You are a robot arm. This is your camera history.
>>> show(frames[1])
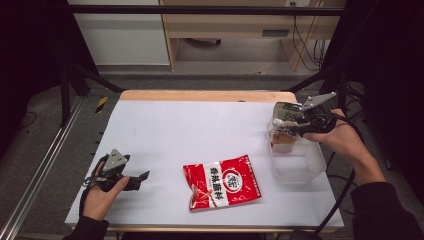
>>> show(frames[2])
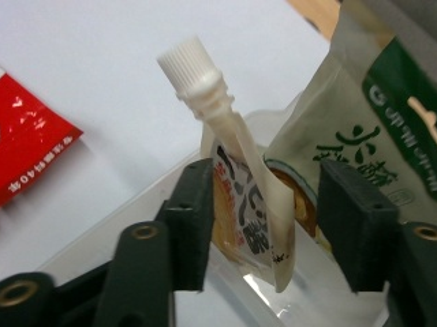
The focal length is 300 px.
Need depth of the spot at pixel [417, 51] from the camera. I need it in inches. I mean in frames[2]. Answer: Its depth is about 47.2 in.
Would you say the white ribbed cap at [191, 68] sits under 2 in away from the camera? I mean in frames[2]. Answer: no
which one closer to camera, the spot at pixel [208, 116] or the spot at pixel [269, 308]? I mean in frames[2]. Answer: Closer: the spot at pixel [208, 116]
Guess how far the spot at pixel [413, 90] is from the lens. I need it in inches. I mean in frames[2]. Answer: Roughly 4.7 in.
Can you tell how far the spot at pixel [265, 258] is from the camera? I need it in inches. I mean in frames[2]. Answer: 5.4 in or so.
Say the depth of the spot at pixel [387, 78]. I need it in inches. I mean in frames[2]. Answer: That's 5.2 in.
